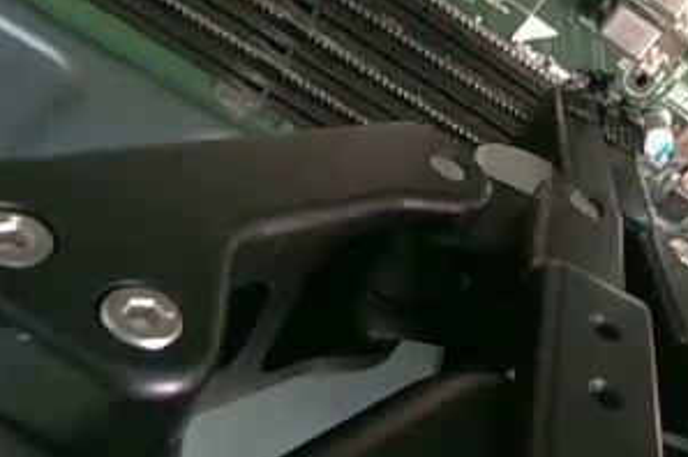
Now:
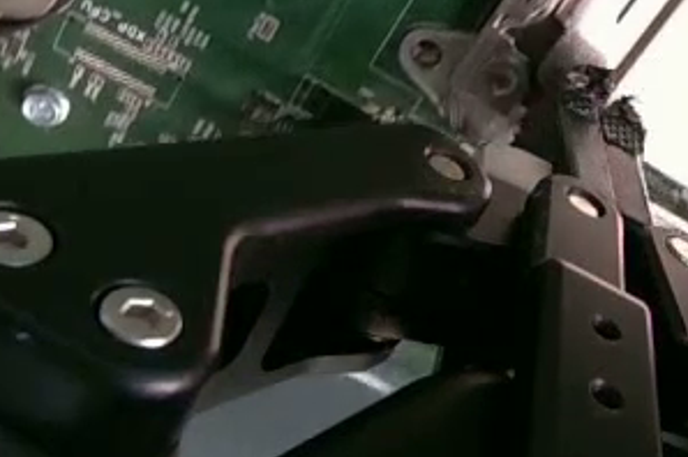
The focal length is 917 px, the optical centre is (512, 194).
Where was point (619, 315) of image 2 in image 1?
on the gripper
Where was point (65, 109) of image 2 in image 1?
out of view
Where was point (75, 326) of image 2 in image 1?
on the gripper
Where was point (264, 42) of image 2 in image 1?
out of view
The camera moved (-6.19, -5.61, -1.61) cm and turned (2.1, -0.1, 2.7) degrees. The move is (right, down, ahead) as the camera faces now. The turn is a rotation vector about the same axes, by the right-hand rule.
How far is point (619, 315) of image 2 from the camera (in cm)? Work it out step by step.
Same point in image 1: it moves with the camera, so can't triangulate
Estimated depth ~ 9.7 cm
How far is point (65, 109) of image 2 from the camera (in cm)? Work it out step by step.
Same point in image 1: out of view, so can't triangulate
Estimated depth ~ 16.4 cm
